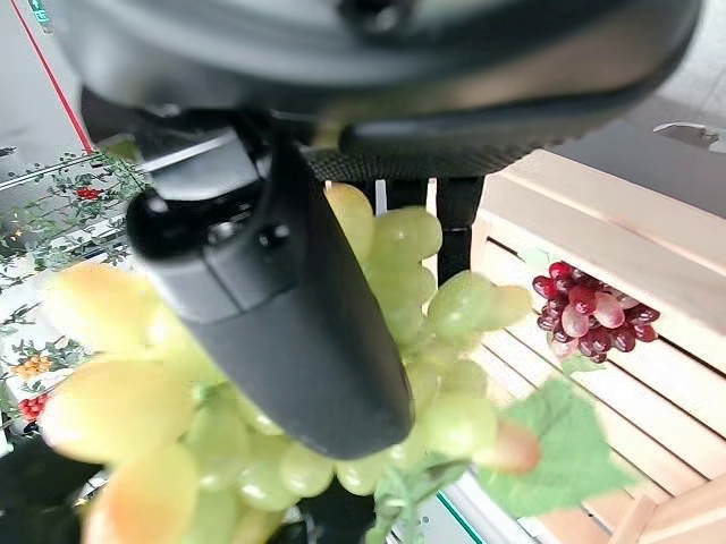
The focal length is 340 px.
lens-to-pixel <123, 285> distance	8.5 centimetres.
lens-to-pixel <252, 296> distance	5.6 centimetres.
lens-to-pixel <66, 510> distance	9.3 centimetres.
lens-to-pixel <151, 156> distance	5.2 centimetres.
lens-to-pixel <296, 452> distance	9.7 centimetres.
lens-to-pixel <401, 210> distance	12.8 centimetres.
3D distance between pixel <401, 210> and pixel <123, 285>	9.0 centimetres.
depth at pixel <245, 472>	9.6 centimetres.
